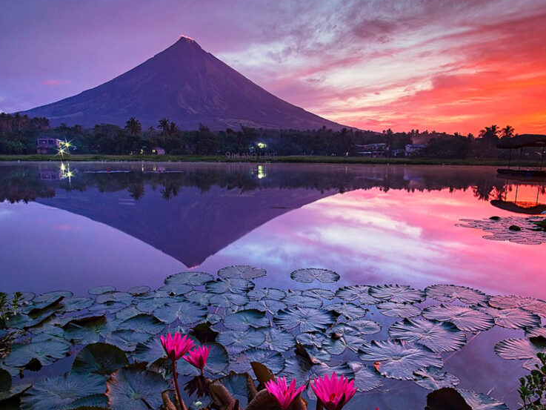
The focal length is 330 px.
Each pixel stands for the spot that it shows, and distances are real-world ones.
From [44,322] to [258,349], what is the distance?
79.9 inches

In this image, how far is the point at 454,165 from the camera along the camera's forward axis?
46504 mm

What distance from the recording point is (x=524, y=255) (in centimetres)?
545

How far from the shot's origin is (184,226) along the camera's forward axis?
7.13 m

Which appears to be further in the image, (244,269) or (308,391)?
(244,269)

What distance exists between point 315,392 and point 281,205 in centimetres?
896

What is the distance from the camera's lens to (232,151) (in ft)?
220

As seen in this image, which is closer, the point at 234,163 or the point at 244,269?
the point at 244,269

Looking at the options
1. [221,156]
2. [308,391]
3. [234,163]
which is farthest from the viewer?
[221,156]

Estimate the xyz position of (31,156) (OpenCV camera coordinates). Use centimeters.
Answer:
(-4066, -826, 5480)

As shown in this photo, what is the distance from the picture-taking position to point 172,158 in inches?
2214

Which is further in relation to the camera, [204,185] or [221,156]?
[221,156]

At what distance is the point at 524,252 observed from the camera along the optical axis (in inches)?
222

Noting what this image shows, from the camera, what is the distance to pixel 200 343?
2659mm

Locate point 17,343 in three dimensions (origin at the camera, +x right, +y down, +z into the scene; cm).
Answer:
(-202, 109, 258)

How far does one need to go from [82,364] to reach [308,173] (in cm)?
2499

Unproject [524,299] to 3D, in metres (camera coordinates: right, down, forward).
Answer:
(2.79, 1.05, 3.62)

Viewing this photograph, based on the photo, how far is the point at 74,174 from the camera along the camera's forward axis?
2230 cm

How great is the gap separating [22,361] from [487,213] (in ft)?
34.4

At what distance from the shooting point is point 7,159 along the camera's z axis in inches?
1957

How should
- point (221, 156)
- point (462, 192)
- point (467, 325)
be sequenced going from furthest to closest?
1. point (221, 156)
2. point (462, 192)
3. point (467, 325)

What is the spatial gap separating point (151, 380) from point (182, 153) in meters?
71.6

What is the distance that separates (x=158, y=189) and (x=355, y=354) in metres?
12.4
